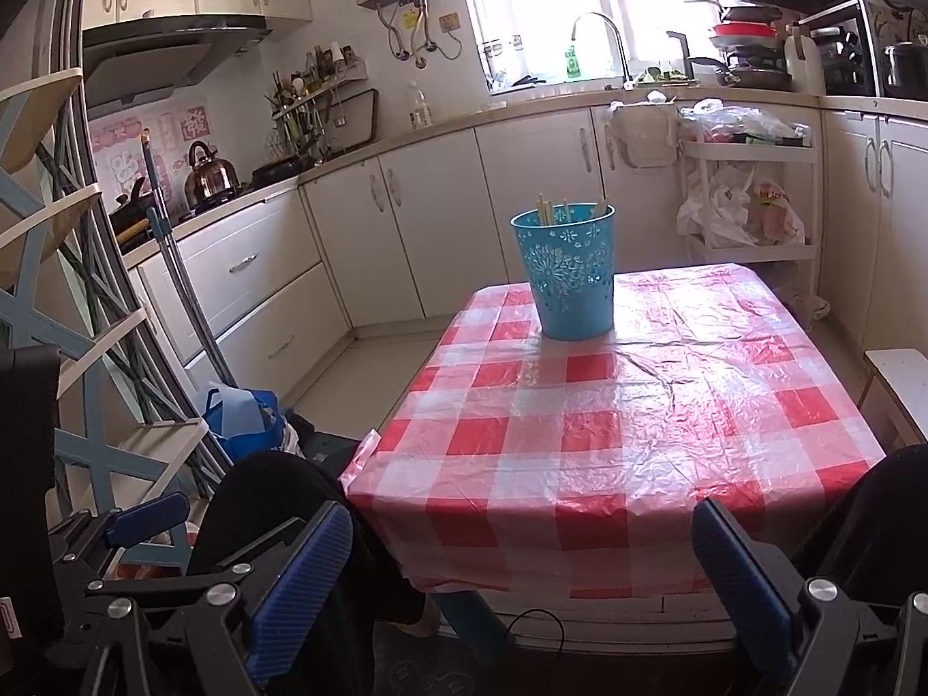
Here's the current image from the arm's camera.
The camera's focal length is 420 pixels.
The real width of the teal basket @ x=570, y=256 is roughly 10.9 cm.
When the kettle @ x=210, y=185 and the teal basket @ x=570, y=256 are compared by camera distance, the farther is the kettle.
